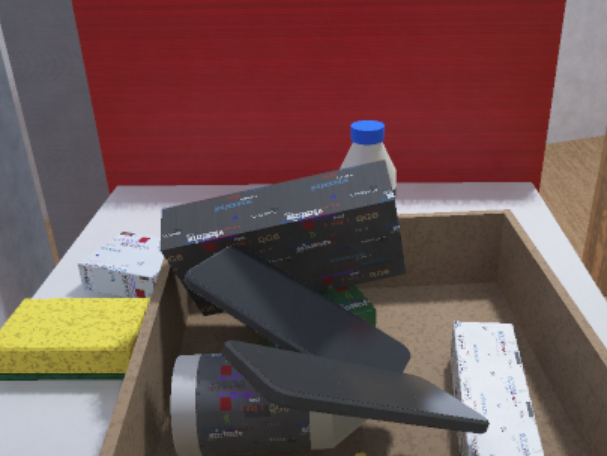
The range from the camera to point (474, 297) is 601 mm.
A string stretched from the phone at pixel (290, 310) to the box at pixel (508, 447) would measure 159 mm.
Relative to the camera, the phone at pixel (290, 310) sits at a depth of 436 mm.
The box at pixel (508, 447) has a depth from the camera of 387 mm.
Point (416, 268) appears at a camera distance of 614 mm.
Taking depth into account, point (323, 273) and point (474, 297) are 161 mm apart.
